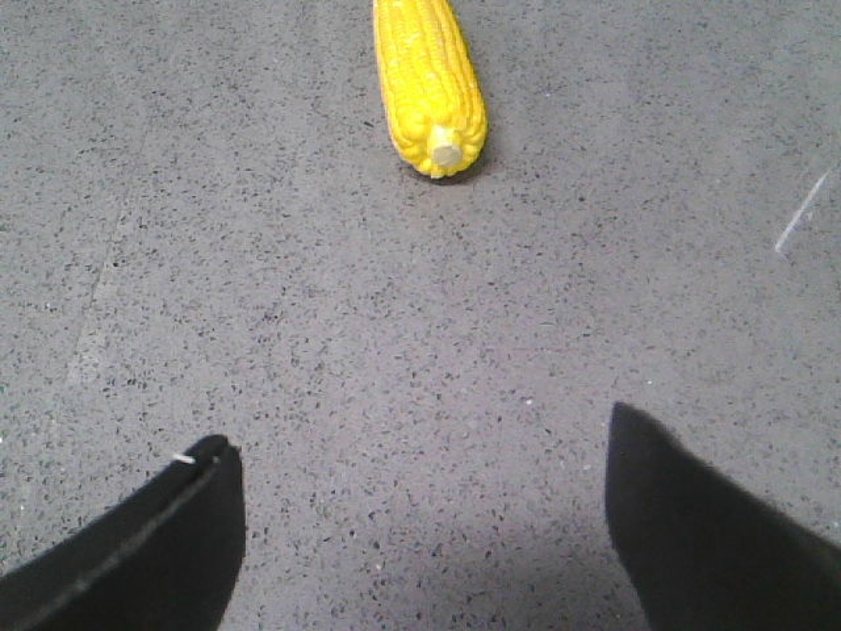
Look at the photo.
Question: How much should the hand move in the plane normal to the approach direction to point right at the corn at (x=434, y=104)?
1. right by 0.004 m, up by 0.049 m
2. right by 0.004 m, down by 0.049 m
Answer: 1.

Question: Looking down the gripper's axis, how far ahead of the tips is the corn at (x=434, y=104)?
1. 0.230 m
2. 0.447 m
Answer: 1.

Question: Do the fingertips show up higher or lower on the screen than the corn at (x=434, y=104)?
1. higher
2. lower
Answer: 2.

